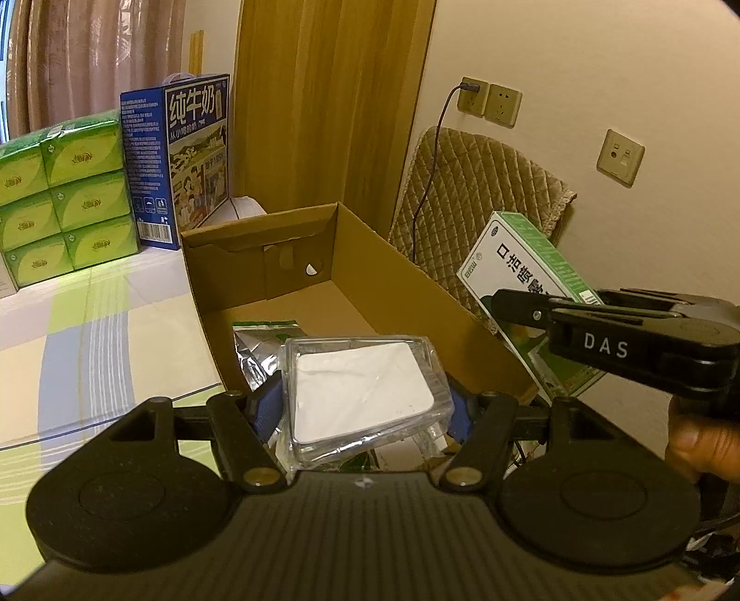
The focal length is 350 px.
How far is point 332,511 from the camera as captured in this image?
0.051 metres

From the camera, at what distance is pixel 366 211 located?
0.970m

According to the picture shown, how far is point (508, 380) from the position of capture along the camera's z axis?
0.268 m

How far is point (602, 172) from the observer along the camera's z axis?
1.714 feet

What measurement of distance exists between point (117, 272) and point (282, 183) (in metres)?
0.421

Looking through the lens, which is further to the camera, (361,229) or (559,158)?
(559,158)

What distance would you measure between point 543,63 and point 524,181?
0.900ft

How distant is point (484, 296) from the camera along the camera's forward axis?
20.4cm

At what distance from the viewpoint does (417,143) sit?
810 mm

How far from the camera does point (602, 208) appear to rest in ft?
1.795

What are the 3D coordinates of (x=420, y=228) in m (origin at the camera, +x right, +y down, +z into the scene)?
(0.143, -0.169, 0.865)

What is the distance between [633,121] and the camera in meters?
0.428

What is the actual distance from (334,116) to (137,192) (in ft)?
1.535

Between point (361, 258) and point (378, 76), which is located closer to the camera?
point (361, 258)

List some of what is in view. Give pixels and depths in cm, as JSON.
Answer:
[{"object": "blue milk carton", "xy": [185, 162], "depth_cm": 48.4}, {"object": "silver foil pouch", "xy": [259, 347], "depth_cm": 30.7}, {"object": "open cardboard box", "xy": [393, 273], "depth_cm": 37.8}]

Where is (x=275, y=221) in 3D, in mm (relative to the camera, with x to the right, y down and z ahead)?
(-105, -87, 398)

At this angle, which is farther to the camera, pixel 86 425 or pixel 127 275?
pixel 127 275

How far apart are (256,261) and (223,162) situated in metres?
0.342
